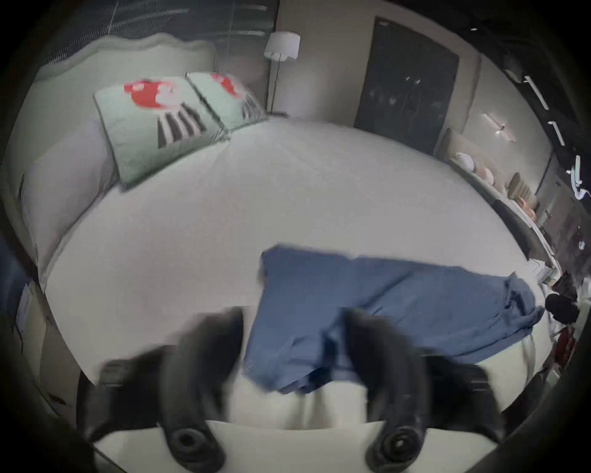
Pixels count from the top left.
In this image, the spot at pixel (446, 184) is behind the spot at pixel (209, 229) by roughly 34.7 cm.
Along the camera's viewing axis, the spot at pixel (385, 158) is 61.4 cm out.
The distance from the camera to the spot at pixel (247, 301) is 17.5 cm.
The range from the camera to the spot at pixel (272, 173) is 37.3 cm.
